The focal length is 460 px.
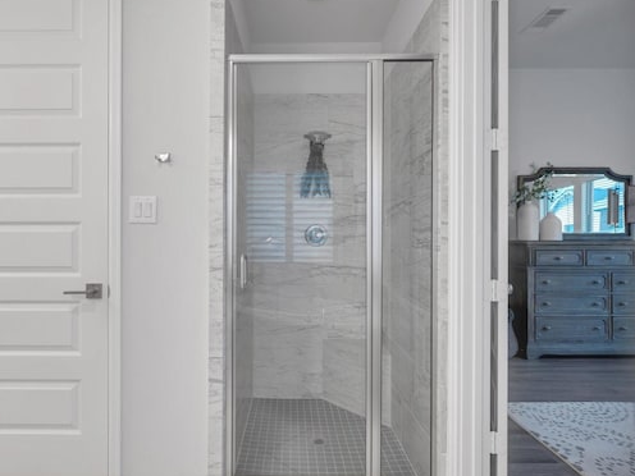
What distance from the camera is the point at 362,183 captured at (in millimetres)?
2149

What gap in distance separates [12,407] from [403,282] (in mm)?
1846

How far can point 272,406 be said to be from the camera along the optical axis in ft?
7.11

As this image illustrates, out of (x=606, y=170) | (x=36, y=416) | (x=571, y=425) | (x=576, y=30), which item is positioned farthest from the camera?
(x=606, y=170)

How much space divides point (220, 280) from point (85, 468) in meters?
1.03

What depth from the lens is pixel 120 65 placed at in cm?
198

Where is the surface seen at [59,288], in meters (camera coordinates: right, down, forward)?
(-1.14, 0.22, 1.97)

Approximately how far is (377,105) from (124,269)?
135 cm

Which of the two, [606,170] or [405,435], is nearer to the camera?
[405,435]

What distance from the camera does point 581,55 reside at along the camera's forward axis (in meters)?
4.42

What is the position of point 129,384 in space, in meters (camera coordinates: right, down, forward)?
(-0.83, 0.65, 2.00)

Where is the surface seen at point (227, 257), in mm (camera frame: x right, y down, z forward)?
(-410, 90, 2074)

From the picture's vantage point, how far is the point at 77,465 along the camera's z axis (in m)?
1.98

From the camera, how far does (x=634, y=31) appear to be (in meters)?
3.88

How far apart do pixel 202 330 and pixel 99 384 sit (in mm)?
514

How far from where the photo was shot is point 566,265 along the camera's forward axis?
443 centimetres

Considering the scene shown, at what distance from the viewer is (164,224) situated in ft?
6.58

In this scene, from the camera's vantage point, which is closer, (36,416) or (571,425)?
(36,416)

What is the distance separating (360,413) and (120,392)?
42.8 inches

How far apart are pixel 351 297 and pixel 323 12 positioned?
1970mm

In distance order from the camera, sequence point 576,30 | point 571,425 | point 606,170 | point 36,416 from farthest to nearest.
point 606,170 → point 576,30 → point 571,425 → point 36,416

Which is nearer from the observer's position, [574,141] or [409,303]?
[409,303]

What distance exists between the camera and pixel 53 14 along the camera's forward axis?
198cm
